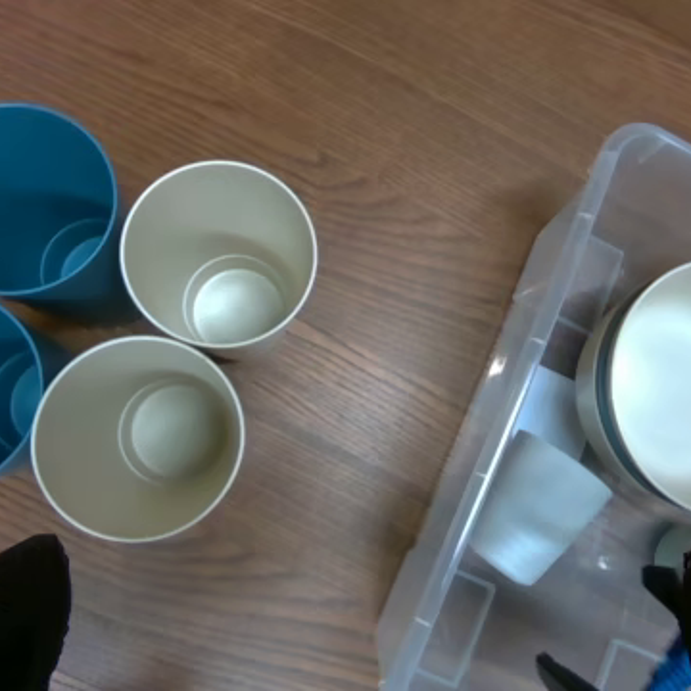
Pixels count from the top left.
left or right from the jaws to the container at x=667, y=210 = right
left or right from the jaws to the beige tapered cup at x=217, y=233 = left
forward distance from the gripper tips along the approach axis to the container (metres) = 0.35
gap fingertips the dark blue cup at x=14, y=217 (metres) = 0.36
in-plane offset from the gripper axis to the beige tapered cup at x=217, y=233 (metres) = 0.10 left, 0.03 down
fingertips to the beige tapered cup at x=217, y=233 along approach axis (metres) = 0.31
